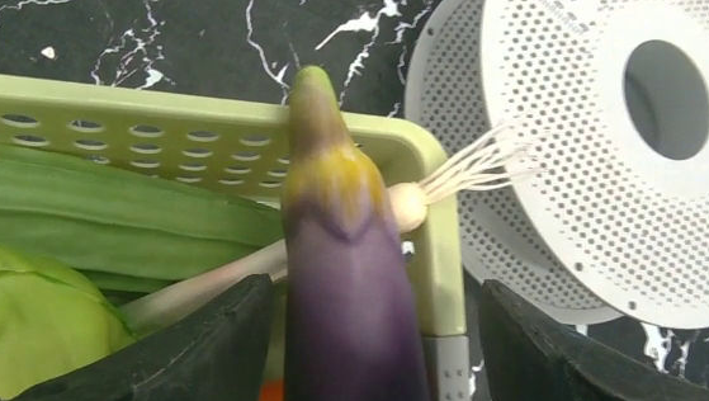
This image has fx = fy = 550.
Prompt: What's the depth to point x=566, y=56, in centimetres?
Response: 22cm

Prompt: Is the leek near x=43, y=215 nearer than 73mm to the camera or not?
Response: no

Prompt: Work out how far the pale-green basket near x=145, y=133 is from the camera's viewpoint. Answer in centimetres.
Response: 15cm

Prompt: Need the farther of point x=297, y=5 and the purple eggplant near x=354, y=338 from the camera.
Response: point x=297, y=5

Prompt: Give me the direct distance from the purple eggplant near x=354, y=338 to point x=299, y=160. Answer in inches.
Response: 2in

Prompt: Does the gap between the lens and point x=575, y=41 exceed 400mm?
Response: no

